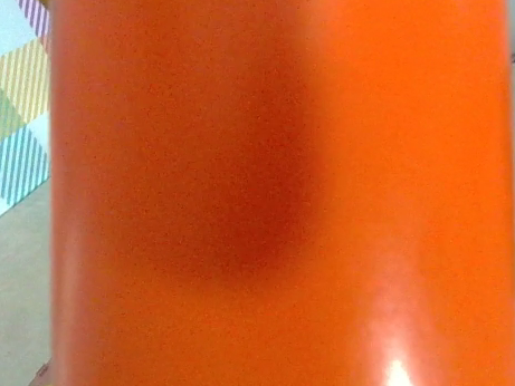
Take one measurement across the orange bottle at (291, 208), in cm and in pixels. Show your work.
True size ≈ 5.1 cm
Endpoints: (54, 211), (512, 206)
Size in pixels = √((512 − 54)² + (211 − 206)²) = 458 px
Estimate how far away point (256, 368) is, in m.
0.042
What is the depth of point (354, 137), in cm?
4.1
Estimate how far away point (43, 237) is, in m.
0.516
